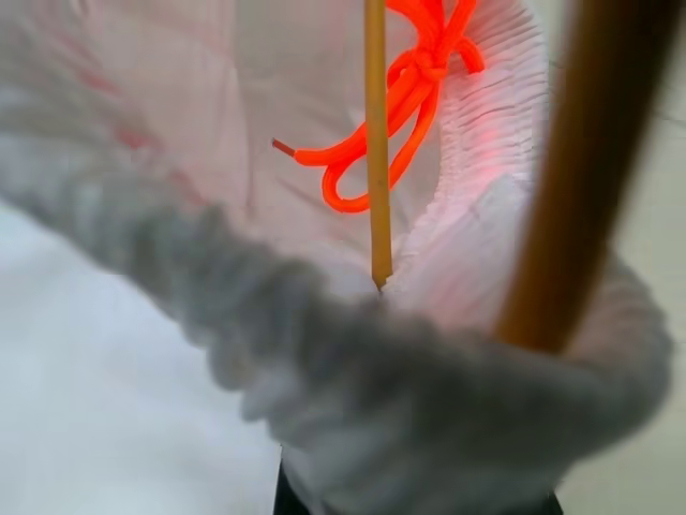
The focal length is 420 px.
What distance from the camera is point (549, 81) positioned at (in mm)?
135

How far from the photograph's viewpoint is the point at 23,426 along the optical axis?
13.2cm

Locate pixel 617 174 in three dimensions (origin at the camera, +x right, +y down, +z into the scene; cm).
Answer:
(10.4, -3.1, 15.5)

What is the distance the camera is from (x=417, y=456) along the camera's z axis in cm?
6.6

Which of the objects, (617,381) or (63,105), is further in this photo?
(63,105)

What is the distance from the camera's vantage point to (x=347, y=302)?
0.075 metres

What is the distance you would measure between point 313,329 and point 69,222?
0.051m

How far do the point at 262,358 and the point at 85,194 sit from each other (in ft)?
0.148

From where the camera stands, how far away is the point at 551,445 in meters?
0.062

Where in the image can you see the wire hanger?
(409, 102)

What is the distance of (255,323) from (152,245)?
0.021 m

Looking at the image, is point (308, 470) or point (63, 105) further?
point (63, 105)

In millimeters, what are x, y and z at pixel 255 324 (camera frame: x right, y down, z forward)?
(-13, 11, 66)

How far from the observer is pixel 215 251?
67mm

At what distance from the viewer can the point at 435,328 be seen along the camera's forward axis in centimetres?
6.7

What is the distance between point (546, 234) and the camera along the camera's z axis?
0.122 metres

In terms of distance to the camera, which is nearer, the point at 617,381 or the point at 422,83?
the point at 617,381

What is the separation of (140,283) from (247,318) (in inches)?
0.92
